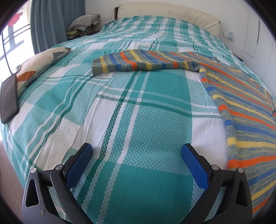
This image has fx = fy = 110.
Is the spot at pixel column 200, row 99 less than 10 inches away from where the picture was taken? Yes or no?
Yes.
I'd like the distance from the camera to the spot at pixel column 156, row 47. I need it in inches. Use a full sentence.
The distance from the camera to the spot at pixel column 156, row 47 is 11.8 inches.
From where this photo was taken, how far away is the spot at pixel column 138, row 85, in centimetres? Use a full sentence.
The range from the camera to the spot at pixel column 138, row 85 is 15.9 centimetres.
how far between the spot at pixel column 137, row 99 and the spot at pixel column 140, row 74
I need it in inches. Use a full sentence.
Taking depth into account, the spot at pixel column 137, row 99 and the spot at pixel column 140, row 74 are 2.7 inches apart.
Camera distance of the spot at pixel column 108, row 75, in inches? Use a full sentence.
Along the camera's viewing axis, the spot at pixel column 108, row 75 is 7.1 inches out.
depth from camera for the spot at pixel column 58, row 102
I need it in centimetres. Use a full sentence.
The spot at pixel column 58, row 102 has a depth from the camera of 13.8 centimetres.
